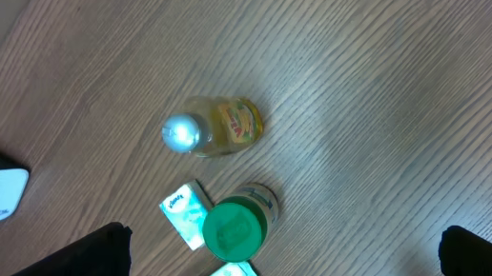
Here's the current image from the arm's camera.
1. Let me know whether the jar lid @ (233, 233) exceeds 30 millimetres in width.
Yes.
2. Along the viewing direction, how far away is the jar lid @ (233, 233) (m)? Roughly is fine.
0.32 metres.
